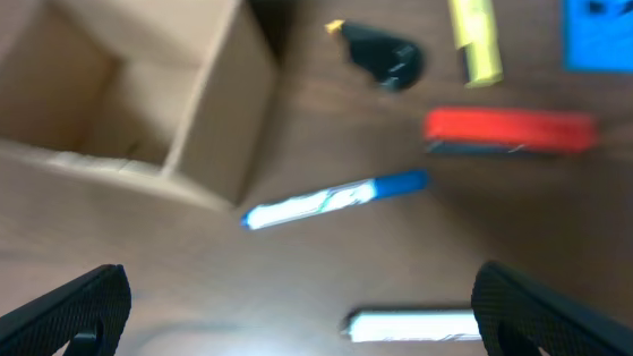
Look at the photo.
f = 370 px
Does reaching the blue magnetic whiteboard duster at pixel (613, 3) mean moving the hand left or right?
right

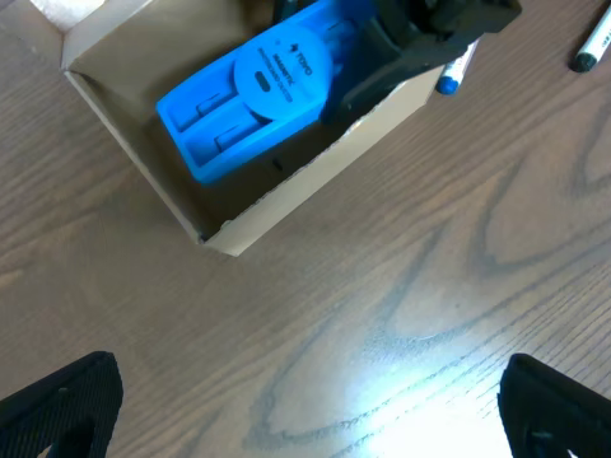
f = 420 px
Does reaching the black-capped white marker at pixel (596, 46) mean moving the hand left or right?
right

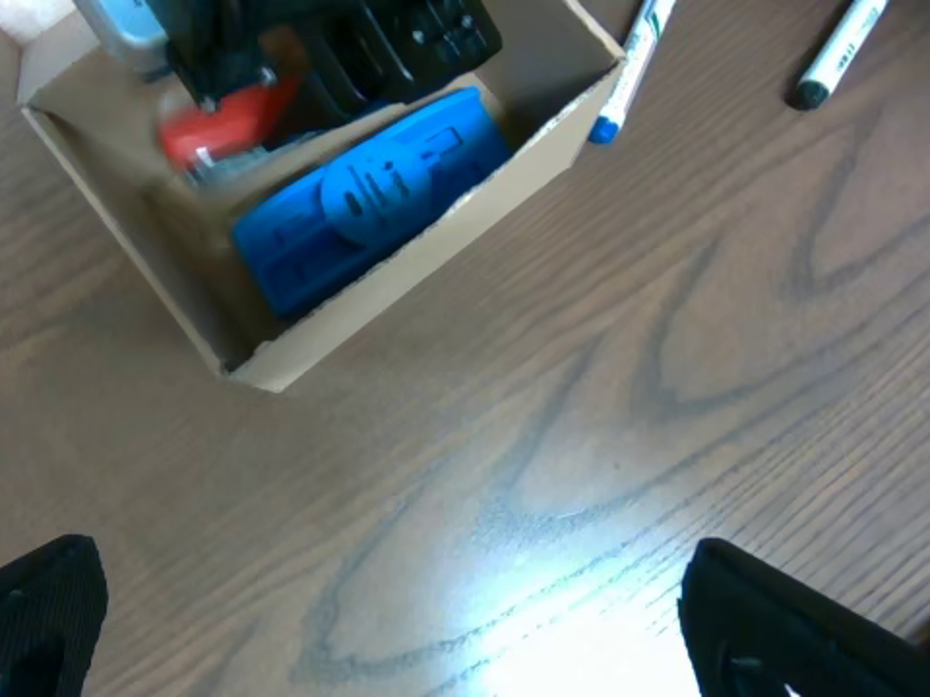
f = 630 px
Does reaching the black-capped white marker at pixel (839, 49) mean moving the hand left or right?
right

